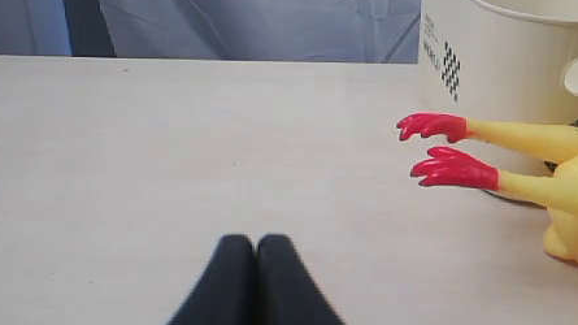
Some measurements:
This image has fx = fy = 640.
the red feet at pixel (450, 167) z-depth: 354 mm.
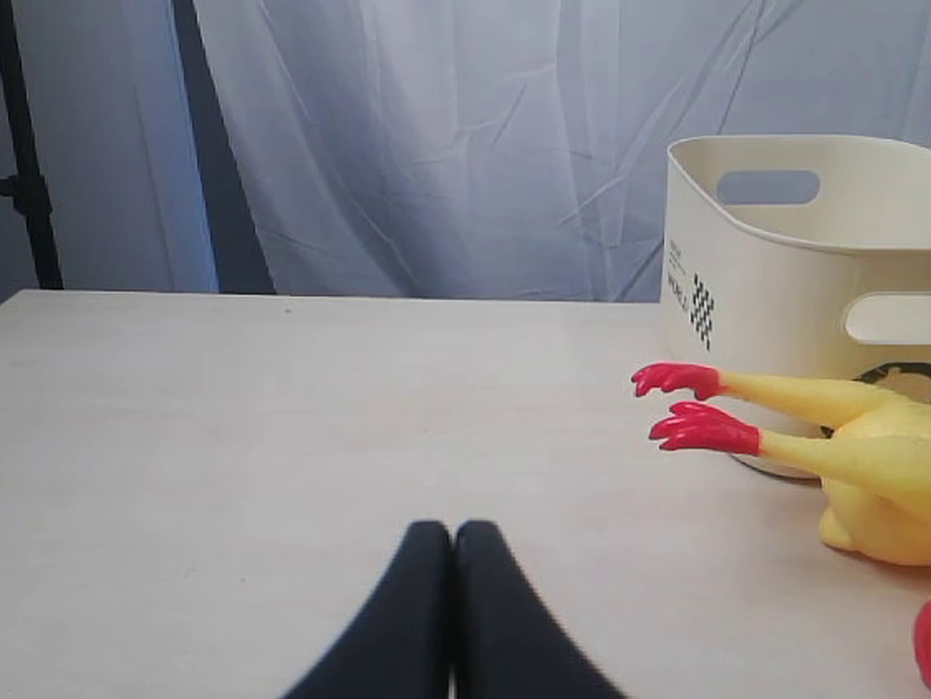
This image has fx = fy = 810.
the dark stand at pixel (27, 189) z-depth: 770 mm.
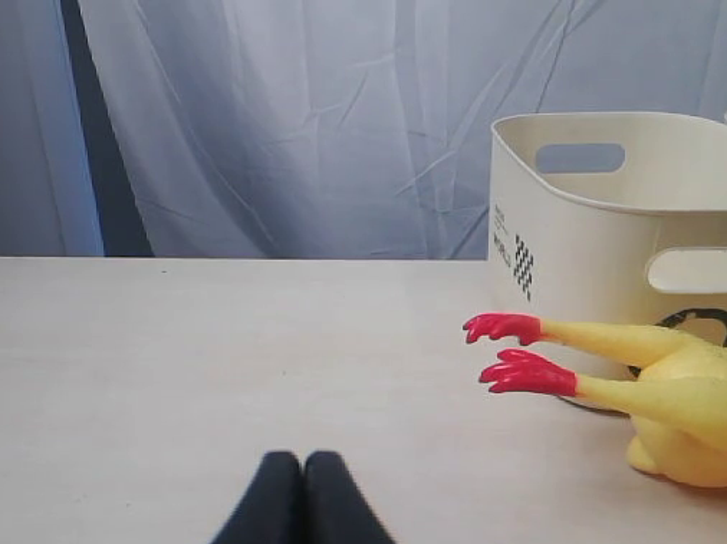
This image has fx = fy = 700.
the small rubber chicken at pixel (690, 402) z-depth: 352 mm.
